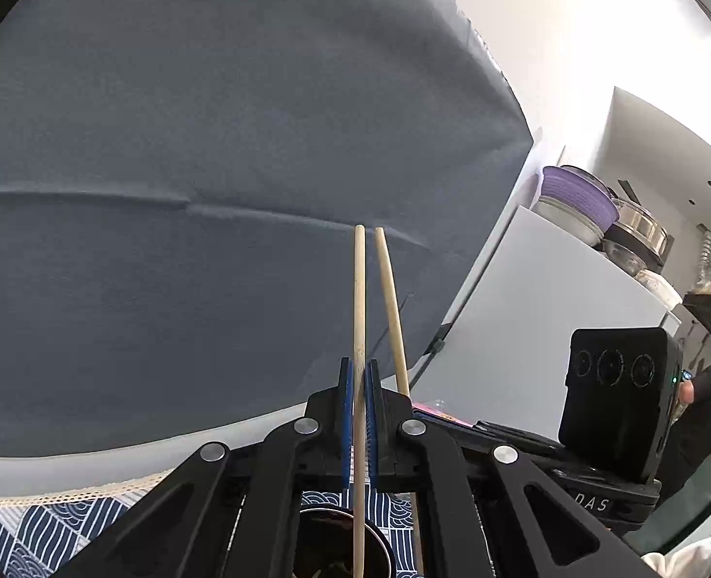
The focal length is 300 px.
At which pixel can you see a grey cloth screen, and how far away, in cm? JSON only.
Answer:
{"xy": [212, 173], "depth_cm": 18.8}

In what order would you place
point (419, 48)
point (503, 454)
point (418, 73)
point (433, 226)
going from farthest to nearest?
point (433, 226), point (418, 73), point (419, 48), point (503, 454)

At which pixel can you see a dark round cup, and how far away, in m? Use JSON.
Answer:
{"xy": [382, 552], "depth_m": 0.165}

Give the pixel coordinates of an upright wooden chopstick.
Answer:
[358,294]

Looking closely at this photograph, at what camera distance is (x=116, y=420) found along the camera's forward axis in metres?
0.225

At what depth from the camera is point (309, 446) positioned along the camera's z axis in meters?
0.072

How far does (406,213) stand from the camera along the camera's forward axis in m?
0.364

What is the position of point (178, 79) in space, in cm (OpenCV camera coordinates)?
(-11.4, -13.6, 13.2)

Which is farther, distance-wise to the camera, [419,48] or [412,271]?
[412,271]

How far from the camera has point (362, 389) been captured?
0.116 meters

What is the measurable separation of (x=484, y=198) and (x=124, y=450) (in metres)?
0.680

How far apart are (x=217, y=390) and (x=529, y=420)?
0.702 meters

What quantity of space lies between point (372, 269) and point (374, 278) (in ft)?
0.067

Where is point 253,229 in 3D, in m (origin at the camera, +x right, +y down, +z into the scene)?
(-0.085, -0.050, 0.238)

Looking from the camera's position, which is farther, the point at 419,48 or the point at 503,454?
the point at 419,48

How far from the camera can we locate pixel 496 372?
0.676 metres

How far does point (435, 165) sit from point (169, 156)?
0.303 m

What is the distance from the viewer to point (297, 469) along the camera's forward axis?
63 millimetres

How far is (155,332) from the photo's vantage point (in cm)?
21.9

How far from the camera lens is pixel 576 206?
519 mm
